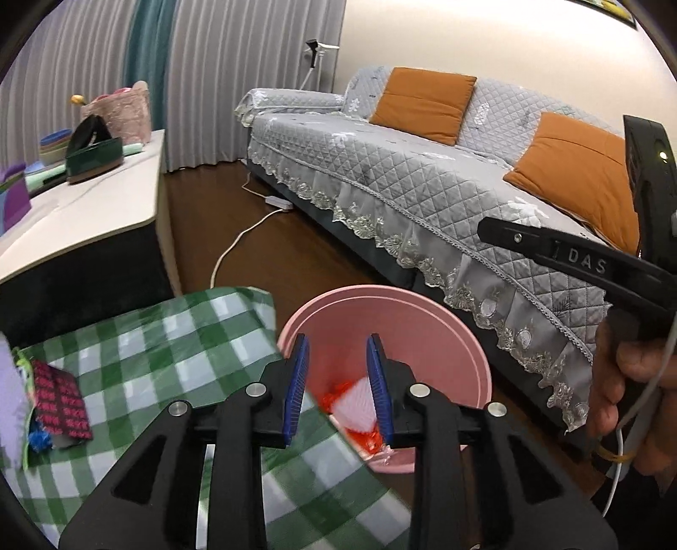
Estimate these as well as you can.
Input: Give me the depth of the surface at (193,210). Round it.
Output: About 1.12 m.
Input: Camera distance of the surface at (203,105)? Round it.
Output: About 1.44 m.
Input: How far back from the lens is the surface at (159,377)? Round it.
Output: About 0.17 m.
